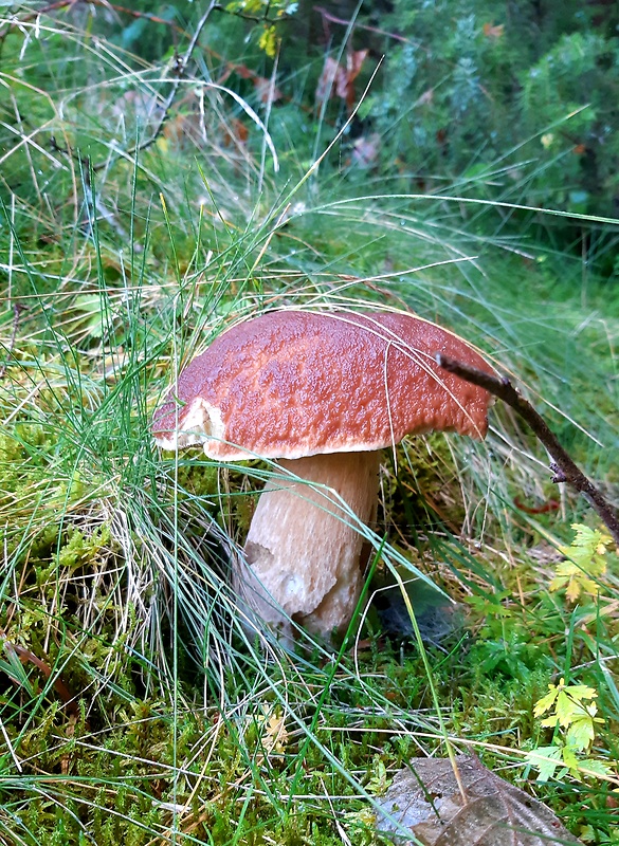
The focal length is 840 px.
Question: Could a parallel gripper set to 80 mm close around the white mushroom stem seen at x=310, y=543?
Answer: Yes.

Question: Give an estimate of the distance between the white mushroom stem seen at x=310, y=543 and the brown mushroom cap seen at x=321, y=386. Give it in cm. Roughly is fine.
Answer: Straight line: 9 cm.

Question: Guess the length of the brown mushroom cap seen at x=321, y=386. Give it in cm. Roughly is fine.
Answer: I make the brown mushroom cap seen at x=321, y=386 about 13 cm.

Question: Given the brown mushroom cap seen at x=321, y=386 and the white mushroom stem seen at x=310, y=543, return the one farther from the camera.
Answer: The white mushroom stem is farther.

